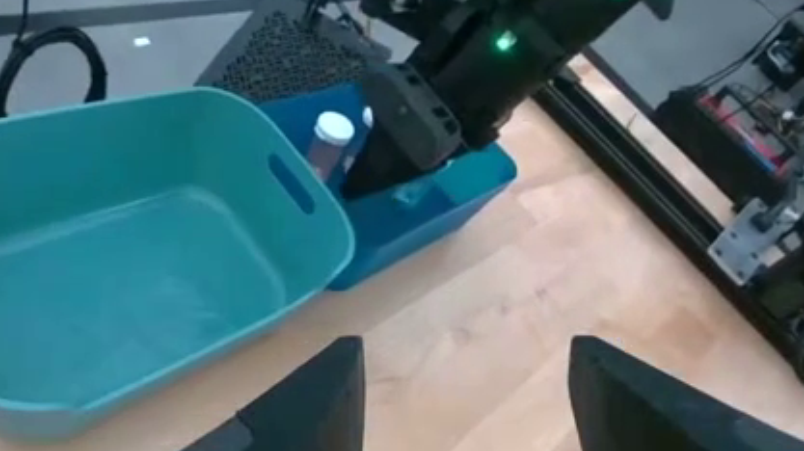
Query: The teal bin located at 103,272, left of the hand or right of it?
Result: left
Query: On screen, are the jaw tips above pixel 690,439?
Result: yes
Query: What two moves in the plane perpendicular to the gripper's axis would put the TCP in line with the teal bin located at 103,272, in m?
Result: 0.190 to the left, 0.075 down
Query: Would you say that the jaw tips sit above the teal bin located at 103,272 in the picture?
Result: no
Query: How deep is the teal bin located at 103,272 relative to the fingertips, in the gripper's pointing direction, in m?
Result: 0.237
